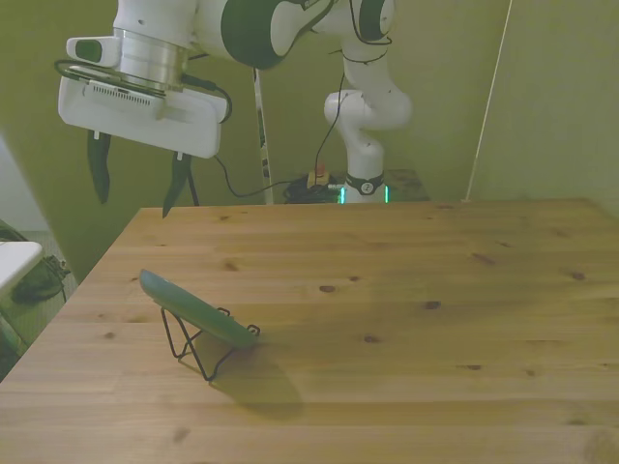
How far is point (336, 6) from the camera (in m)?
0.738
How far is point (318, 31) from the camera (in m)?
0.824
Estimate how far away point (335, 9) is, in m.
0.750
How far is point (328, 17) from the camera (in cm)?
77.2
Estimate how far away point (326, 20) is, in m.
0.780
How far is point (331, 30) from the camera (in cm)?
79.5
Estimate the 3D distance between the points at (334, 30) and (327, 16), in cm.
3.0
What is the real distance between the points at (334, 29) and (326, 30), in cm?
2.0
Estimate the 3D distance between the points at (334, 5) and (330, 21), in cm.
4.5
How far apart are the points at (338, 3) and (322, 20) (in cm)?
5.6
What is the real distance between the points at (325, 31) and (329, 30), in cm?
1.3
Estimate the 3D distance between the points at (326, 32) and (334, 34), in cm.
1.8
